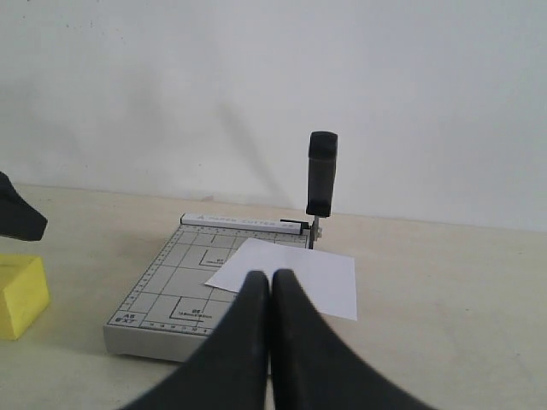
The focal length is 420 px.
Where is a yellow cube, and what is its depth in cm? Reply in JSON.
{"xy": [23, 285], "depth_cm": 42.7}
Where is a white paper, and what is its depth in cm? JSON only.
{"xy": [326, 273], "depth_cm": 47.1}
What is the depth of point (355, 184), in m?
0.682
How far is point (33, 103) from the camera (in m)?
0.727
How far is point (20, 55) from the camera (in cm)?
69.7
